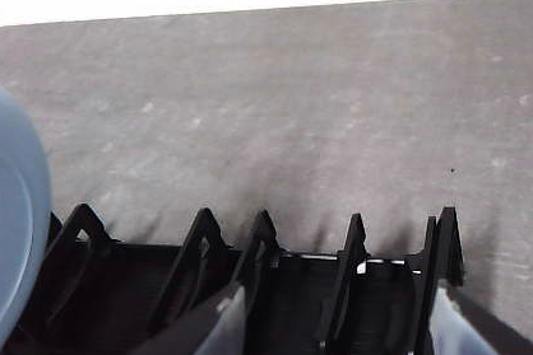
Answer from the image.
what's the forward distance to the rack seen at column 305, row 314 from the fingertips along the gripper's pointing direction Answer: 249 millimeters
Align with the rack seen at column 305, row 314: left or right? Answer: left
